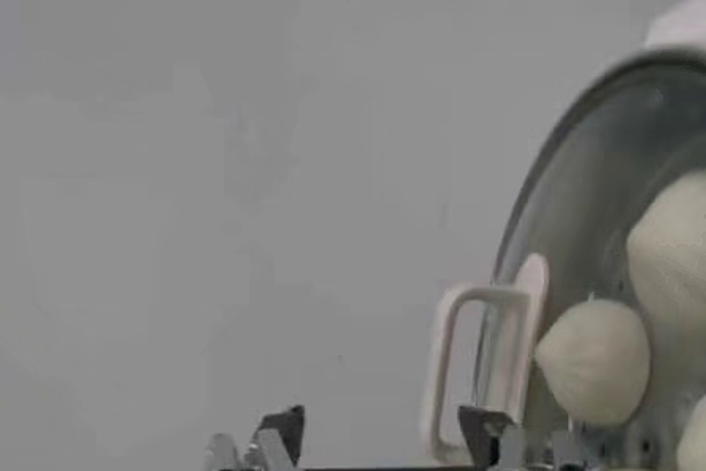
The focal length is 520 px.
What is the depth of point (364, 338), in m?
0.552
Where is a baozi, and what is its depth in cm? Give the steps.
Location: (592, 352)
Edge pixels: (571, 307), (626, 418)
Size in pixels = sqrt((626 - 571)**2 + (418 - 307)**2) = 124 px
Actual size ~ 7.2 cm
Depth = focal length * actual size / size in pixels = 520 * 7.2 / 124 = 30.2 cm
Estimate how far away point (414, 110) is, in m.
0.527
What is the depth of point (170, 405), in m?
0.555
